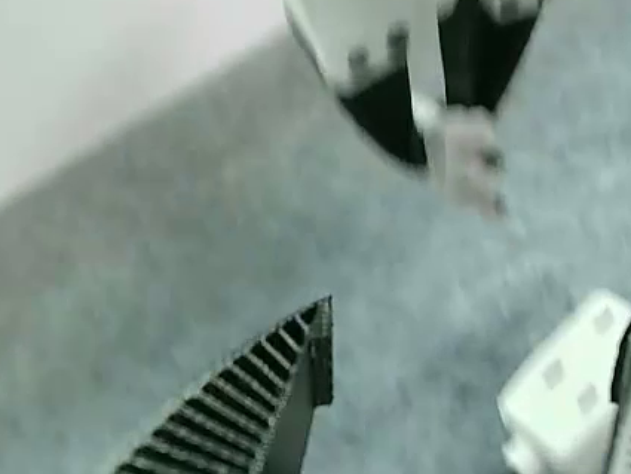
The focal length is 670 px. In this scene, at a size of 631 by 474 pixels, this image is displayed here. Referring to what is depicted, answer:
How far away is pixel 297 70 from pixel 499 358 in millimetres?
252

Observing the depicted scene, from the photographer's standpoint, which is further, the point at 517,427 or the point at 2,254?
the point at 2,254

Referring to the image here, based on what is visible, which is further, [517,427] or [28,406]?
[28,406]

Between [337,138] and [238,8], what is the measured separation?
0.497ft

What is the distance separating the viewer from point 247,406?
9.9cm

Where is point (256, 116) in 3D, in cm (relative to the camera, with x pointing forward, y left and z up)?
(39.6, 3.5, 7.1)

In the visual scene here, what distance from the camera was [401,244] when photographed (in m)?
0.28

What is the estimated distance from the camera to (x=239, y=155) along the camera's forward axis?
1.228ft

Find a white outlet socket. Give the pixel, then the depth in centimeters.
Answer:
(563, 395), 18.4 centimeters

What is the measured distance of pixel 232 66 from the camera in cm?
45.5

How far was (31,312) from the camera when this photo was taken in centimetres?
35.3

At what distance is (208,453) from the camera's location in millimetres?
91

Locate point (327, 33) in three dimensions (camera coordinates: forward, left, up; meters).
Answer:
(0.140, -0.002, 0.043)

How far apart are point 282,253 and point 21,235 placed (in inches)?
7.66

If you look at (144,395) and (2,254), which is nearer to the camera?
(144,395)

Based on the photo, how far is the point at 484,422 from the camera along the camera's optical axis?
0.681ft

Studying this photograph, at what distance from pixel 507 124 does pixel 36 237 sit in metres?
0.28

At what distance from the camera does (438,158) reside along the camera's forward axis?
18.1 centimetres
